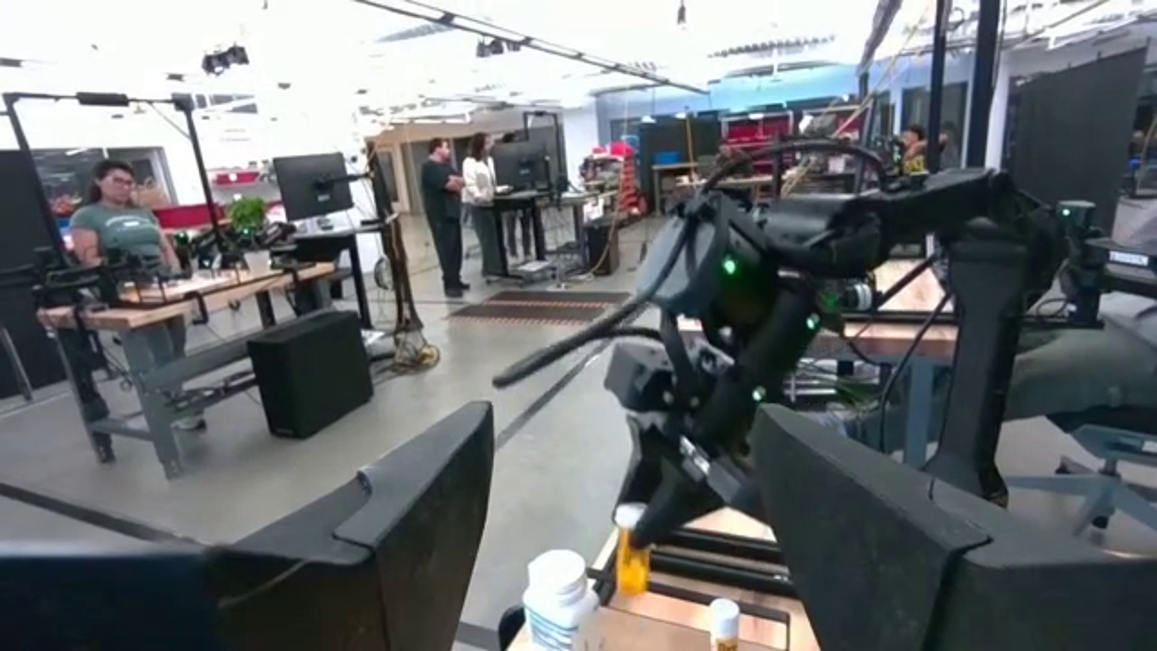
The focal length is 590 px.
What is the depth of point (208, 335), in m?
3.599
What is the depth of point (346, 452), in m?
3.075
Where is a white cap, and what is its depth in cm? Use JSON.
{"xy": [725, 608], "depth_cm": 38.3}
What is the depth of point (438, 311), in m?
5.620
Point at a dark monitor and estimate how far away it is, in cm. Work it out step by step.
Location: (315, 196)
Opposite edges: (281, 190), (347, 177)
Apparent size = sqrt((347 - 281)^2 + (190 - 177)^2) = 67 px
Actual size ≈ 42.5 cm
Depth = focal length * actual size / apparent size = 590 * 42.5 / 67 = 374.3 cm
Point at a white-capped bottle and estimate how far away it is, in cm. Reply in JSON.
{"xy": [561, 599], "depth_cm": 40.1}
